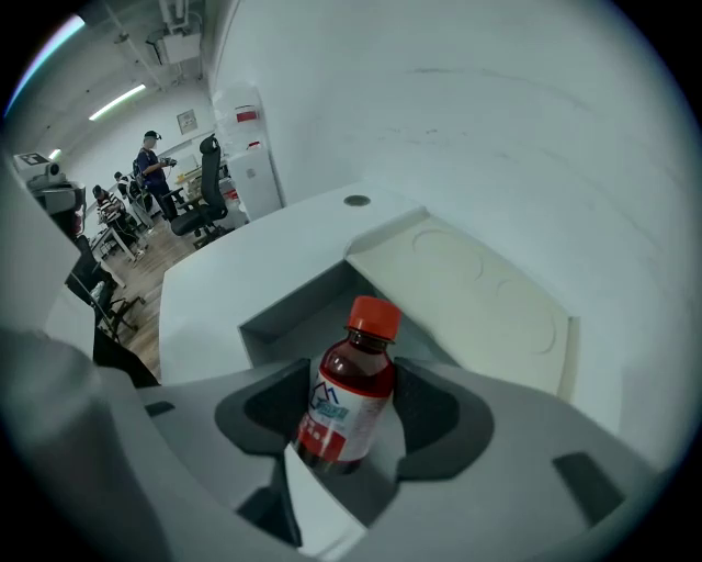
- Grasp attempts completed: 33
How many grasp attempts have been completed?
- A total of 33 grasp attempts have been completed.
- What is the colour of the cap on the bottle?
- Orange-red
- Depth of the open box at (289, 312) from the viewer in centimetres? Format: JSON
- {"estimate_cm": 15.2}
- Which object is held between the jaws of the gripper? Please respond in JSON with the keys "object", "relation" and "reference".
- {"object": "bottle", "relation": "between", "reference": "gripper jaws"}
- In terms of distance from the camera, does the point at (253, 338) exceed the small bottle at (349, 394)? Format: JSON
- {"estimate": true}
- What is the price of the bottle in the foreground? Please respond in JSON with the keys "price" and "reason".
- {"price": null, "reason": "The price cannot be determined from the photo."}
